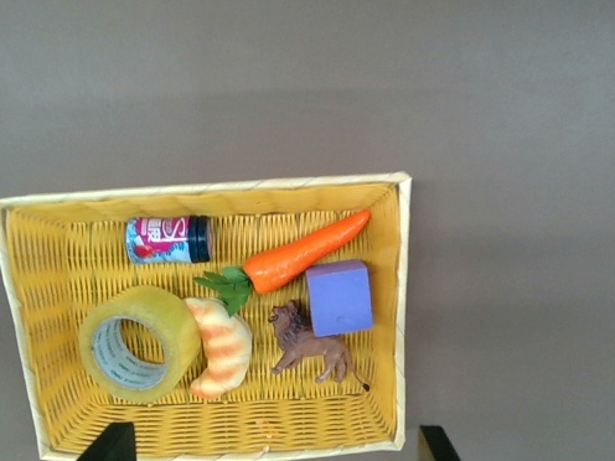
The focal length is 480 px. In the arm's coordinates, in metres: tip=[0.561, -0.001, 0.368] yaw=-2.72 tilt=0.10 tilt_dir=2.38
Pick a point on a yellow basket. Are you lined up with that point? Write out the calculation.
Yellow basket: at (66, 265)
Going straight down, the gripper lands at: (286, 253)
Gap right in the picture ≈ -0.237 m
Gap up in the picture ≈ -0.014 m
Picture right, in the arm's axes = (cos(yaw), sin(yaw)) = (cos(-2.72), sin(-2.72)) = (-0.912, -0.409)
Picture up, in the arm's axes = (-sin(yaw), cos(yaw)) = (0.409, -0.912)
Move = gap right × picture right + gap up × picture up = -0.237 × (-0.912, -0.409) + (-0.014) × (0.409, -0.912) = (0.210, 0.110) m
Target = tip + move = (0.561, -0.001) + (0.210, 0.110) = (0.771, 0.109) m
Distance to move = √(0.210² + 0.110²) = 0.237 m
Lined up (within 0.02 m)? 0.237 ≥ 0.02, so no
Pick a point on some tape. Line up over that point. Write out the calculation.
Tape: at (138, 381)
Going straight down, the gripper lands at: (286, 253)
Gap right in the picture ≈ -0.157 m
Gap up in the picture ≈ -0.129 m
Picture right, in the arm's axes = (cos(yaw), sin(yaw)) = (cos(-2.72), sin(-2.72)) = (-0.912, -0.409)
Picture up, in the arm's axes = (-sin(yaw), cos(yaw)) = (0.409, -0.912)
Move = gap right × picture right + gap up × picture up = -0.157 × (-0.912, -0.409) + (-0.129) × (0.409, -0.912) = (0.090, 0.182) m
Target = tip + move = (0.561, -0.001) + (0.090, 0.182) = (0.651, 0.181) m
Distance to move = √(0.090² + 0.182²) = 0.203 m
Already lined up (within 0.02 m)? 0.203 ≥ 0.02, so no
